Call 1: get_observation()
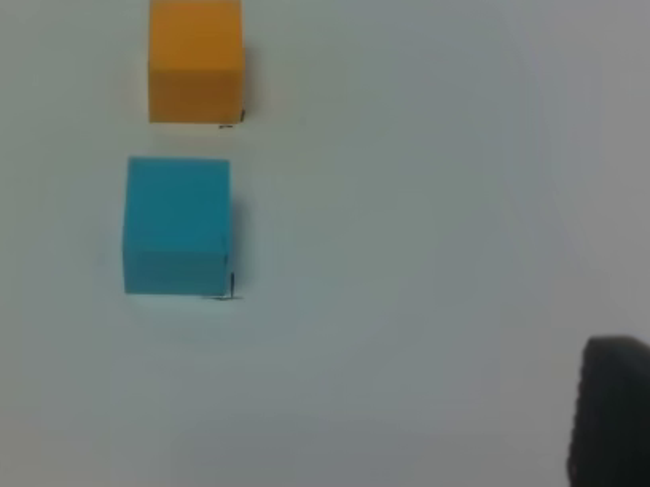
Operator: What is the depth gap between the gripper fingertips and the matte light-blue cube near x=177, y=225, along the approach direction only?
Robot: About 9.0 inches.
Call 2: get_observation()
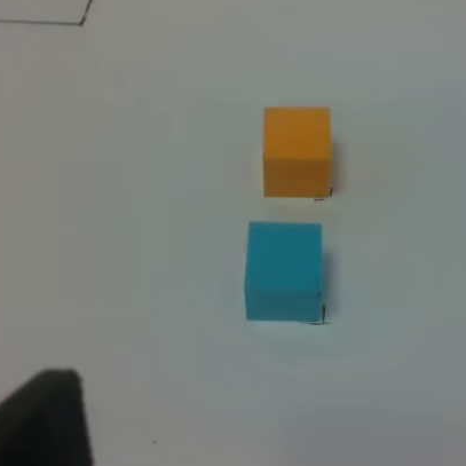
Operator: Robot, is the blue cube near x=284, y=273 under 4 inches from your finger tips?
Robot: Nope.
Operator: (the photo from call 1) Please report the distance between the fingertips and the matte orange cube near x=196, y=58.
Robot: About 11.7 inches.
